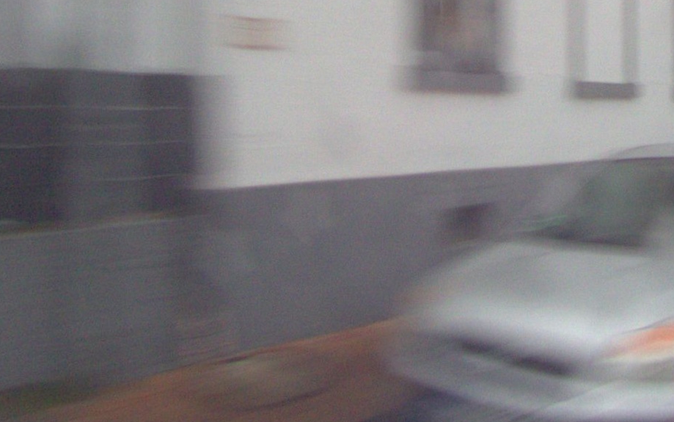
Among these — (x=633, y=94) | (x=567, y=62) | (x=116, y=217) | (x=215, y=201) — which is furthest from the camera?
(x=633, y=94)

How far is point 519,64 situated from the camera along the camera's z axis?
6.67 meters

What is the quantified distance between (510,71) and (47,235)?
4.06 meters

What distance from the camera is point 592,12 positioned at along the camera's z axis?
24.1 feet

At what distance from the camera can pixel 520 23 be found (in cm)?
663

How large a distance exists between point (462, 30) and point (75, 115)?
3.30m

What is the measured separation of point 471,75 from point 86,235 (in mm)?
3373

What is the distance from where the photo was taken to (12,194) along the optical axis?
4.26 meters

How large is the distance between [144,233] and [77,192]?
1.44 feet

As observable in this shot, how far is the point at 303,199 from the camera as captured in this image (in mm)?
5229

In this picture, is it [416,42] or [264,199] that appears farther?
[416,42]

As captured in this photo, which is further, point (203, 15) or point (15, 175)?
point (203, 15)

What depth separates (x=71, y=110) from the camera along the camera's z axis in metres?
4.27

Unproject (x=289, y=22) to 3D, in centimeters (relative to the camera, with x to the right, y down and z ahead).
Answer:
(-33, -128, 517)

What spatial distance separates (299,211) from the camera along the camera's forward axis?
5.23 meters

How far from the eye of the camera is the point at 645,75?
8043 mm

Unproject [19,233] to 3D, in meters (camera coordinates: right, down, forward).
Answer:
(-1.91, 0.11, 4.95)

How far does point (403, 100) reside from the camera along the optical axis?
19.3 feet

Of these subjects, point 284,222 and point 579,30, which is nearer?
point 284,222

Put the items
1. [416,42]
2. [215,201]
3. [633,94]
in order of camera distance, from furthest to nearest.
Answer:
[633,94]
[416,42]
[215,201]

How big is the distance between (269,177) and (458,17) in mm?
2278

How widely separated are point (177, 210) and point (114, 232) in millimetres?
603

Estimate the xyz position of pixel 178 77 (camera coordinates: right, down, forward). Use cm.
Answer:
(-96, -80, 469)
